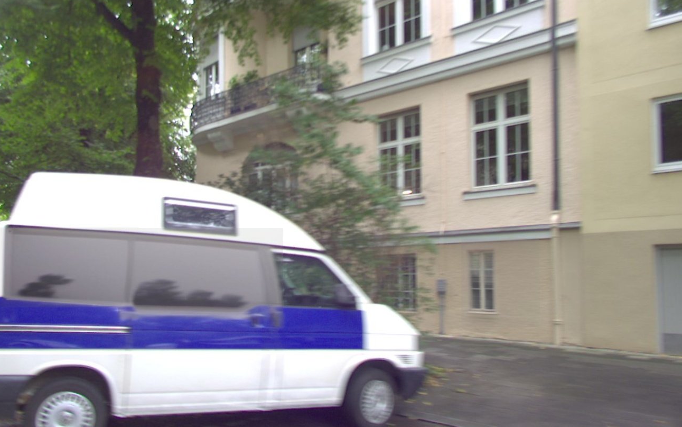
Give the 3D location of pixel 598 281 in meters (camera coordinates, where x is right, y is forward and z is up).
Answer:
(5.19, 11.34, -1.36)

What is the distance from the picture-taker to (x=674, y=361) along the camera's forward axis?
980cm

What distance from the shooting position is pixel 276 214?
5.22 m

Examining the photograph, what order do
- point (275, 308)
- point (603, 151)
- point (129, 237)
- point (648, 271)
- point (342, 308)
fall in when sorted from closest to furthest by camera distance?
point (129, 237), point (275, 308), point (342, 308), point (648, 271), point (603, 151)

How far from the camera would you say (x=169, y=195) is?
468 centimetres

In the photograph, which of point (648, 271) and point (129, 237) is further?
point (648, 271)

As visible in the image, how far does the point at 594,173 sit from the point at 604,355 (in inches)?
142

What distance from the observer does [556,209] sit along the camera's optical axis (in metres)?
11.9

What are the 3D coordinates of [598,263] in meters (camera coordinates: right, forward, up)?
(5.19, 11.37, -1.02)

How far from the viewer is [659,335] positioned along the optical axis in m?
10.6

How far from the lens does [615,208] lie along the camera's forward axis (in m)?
11.3

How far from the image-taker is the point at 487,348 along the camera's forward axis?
1090 cm

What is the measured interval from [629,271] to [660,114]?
303 cm

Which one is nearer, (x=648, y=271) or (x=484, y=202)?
(x=648, y=271)

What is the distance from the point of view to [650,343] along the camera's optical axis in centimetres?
1070

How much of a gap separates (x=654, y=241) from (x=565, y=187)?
1966 millimetres

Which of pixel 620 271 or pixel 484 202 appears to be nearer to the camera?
pixel 620 271

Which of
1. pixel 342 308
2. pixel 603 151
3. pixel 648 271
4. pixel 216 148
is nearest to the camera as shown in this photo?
pixel 342 308

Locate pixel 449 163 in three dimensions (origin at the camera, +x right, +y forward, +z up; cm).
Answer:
(266, 1363, 119)

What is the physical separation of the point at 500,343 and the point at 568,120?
16.0ft

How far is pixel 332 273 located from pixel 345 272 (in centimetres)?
13

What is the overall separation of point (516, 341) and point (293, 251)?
843 centimetres

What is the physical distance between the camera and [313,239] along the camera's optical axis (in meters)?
5.34
